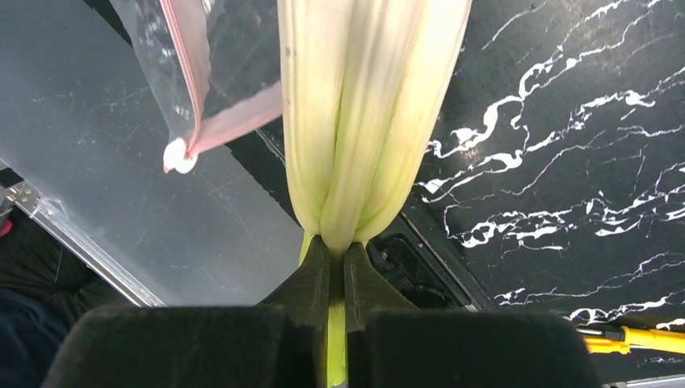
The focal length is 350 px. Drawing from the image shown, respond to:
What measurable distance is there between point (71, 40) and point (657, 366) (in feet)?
2.54

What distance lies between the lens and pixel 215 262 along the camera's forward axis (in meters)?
0.54

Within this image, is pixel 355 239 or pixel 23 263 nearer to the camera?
pixel 355 239

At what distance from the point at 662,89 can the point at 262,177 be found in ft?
1.25

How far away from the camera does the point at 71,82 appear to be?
0.44 metres

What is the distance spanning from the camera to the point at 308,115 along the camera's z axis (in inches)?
4.54

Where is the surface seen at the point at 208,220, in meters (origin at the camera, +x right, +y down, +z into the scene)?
(-0.190, 0.032, 0.495)

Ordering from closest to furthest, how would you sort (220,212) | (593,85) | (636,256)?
1. (593,85)
2. (636,256)
3. (220,212)

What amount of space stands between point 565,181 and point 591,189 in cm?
2.4

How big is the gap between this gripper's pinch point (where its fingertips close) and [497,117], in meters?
0.23

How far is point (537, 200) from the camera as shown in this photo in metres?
0.34

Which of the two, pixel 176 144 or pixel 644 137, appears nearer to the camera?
pixel 176 144

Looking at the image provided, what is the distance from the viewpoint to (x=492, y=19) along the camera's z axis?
0.27 meters

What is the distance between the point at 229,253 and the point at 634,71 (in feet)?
1.65

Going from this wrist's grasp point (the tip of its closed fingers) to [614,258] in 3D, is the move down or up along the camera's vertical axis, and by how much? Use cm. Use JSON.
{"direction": "down", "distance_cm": 4.2}

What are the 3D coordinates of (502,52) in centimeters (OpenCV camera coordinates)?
(12.9, -11.8, 28.3)

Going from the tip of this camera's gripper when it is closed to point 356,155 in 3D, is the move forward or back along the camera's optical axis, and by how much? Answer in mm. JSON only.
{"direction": "back", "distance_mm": 34}

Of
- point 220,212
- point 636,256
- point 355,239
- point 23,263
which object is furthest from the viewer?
point 23,263

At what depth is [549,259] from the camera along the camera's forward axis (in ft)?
1.21

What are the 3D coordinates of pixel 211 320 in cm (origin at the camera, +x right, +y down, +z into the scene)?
(-1.3, 1.2, 3.3)

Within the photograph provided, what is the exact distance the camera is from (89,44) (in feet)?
1.30

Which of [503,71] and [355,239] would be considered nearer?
[355,239]

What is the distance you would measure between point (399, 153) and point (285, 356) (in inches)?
3.43

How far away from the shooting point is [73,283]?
0.85 meters

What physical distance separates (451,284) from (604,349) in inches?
7.02

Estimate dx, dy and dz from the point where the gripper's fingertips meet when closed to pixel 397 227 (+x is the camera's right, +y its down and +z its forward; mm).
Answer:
(65, 16, 261)

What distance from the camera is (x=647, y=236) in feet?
1.07
